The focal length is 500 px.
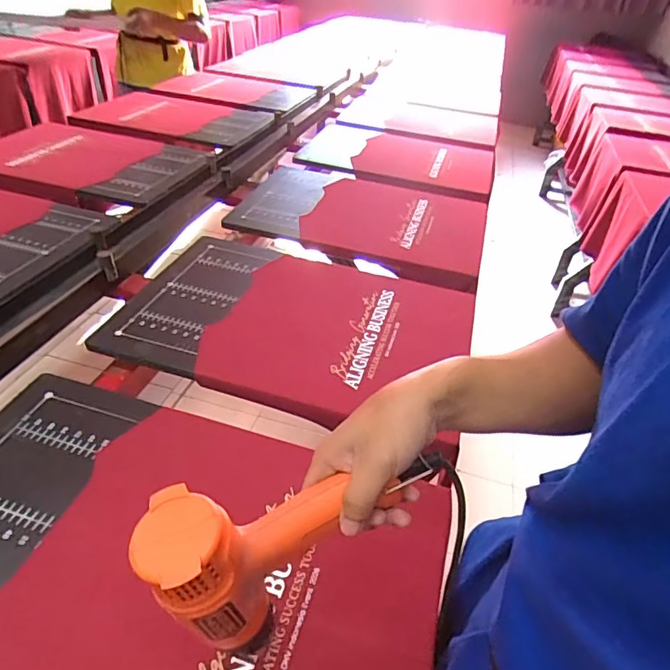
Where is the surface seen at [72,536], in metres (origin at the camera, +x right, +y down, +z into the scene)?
(-0.292, 0.225, 0.551)

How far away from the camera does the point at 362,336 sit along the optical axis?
874 mm

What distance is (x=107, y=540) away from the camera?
1.869 feet

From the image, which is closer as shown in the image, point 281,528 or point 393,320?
point 281,528

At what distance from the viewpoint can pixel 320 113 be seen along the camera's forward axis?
203.2cm

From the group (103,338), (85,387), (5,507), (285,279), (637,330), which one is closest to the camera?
(637,330)

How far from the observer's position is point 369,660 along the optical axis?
474mm

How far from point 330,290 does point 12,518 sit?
2.144 feet

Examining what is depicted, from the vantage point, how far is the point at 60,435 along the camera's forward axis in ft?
2.126

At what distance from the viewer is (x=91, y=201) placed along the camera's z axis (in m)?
1.270

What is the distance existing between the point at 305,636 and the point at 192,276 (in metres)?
0.697

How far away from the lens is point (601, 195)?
1989 mm

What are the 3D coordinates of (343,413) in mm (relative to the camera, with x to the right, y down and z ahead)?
(12, 117, 737)

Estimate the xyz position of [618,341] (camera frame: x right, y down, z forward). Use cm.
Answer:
(19.0, 0.5, 33.1)

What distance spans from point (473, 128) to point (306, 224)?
52.77 inches

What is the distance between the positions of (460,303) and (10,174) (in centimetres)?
128.0

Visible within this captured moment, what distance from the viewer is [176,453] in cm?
66.1

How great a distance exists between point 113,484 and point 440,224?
3.233 ft

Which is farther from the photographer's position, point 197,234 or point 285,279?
point 197,234

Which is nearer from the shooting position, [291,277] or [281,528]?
[281,528]

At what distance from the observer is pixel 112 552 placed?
560mm

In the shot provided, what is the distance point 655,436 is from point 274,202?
3.715ft

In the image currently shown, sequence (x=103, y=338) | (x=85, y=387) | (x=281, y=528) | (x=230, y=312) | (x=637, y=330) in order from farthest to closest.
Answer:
(x=230, y=312) > (x=103, y=338) > (x=85, y=387) > (x=281, y=528) > (x=637, y=330)
